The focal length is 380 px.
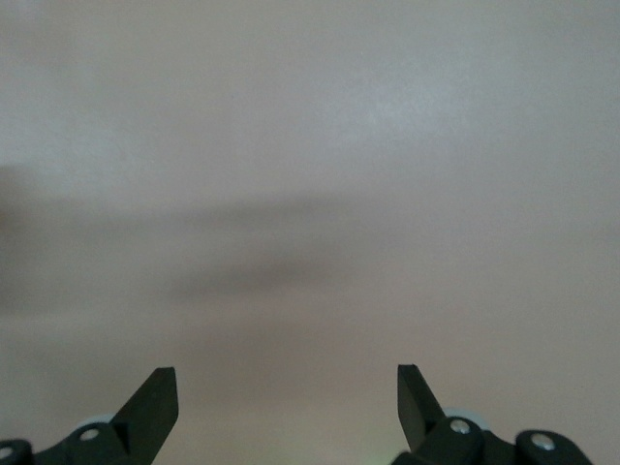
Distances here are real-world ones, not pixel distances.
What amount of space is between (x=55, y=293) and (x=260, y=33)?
0.532 meters

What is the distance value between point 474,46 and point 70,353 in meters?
0.797

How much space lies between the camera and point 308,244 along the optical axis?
57.7 cm

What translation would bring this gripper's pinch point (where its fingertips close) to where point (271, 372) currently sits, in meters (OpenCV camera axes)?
(-0.057, 0.172, 0.463)

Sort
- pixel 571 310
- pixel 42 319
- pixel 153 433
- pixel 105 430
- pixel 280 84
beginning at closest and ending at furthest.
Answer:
pixel 105 430
pixel 153 433
pixel 280 84
pixel 571 310
pixel 42 319

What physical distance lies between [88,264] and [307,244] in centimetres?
36.2

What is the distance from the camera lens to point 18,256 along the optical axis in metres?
0.617

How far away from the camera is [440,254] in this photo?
0.564 meters

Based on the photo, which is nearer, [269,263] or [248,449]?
[269,263]

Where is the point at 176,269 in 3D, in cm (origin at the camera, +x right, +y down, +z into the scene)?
(-21.8, 5.7, 60.0)

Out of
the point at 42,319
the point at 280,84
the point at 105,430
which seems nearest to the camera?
the point at 105,430

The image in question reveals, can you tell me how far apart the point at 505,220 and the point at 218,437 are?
0.602 metres

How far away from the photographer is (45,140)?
572 mm

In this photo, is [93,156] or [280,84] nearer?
[280,84]

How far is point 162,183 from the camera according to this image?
57.2 centimetres

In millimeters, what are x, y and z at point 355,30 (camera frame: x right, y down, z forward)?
(58, -276, 504)

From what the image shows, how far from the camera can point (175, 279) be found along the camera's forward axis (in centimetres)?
60.4

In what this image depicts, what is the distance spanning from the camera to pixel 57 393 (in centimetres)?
66.2

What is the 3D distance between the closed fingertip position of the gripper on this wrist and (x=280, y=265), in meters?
0.426

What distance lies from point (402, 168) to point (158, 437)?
0.479m

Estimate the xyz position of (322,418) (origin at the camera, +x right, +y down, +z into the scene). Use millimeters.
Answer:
(17, 316, 641)

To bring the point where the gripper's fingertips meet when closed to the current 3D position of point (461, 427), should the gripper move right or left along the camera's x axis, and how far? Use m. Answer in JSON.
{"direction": "right", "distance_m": 0.052}

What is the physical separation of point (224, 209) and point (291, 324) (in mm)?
211

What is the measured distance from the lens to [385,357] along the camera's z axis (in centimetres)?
60.8

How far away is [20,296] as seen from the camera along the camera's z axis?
63.0 centimetres

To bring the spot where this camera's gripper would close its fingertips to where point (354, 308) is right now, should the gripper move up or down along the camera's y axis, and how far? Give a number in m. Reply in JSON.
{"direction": "down", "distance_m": 0.058}

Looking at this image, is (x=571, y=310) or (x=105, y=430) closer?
(x=105, y=430)
